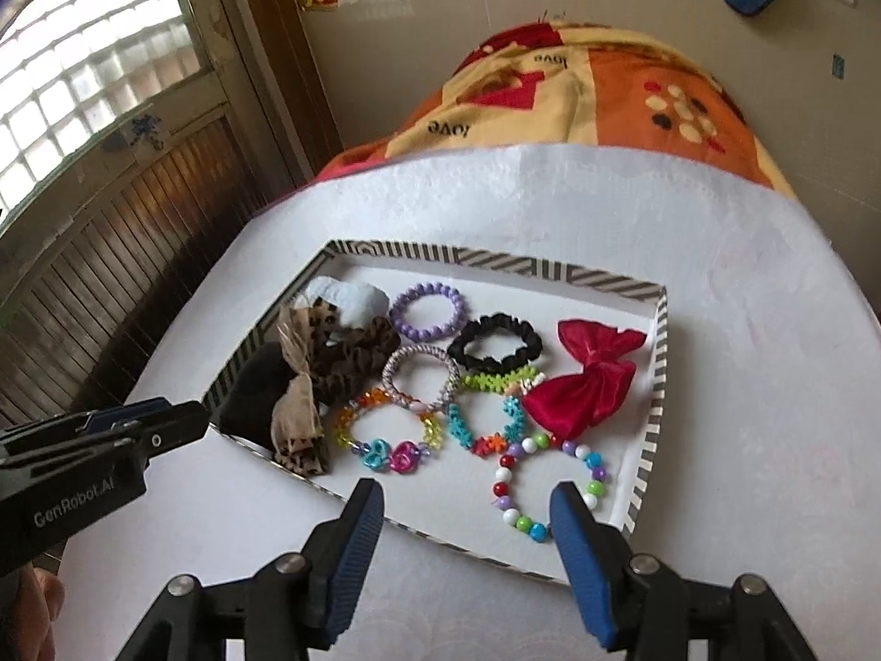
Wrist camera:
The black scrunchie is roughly 2.6 inches across.
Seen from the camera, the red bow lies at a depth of 9.2 inches.
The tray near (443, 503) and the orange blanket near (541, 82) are 20.6 inches apart.
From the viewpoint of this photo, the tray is 9.2 inches away.
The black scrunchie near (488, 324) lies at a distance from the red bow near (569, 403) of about 3.9 inches.
